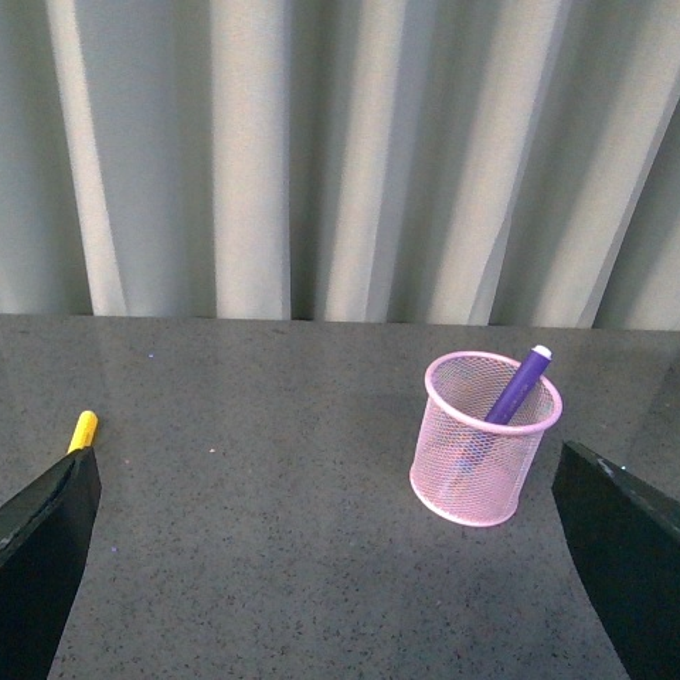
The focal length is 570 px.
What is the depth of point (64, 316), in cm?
66.9
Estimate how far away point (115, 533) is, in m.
0.394
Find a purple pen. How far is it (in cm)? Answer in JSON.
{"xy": [537, 360], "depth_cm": 38.4}
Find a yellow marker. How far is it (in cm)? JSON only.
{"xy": [87, 425], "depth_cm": 47.2}
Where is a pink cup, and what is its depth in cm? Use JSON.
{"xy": [471, 466], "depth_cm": 37.9}
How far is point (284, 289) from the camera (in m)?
0.657
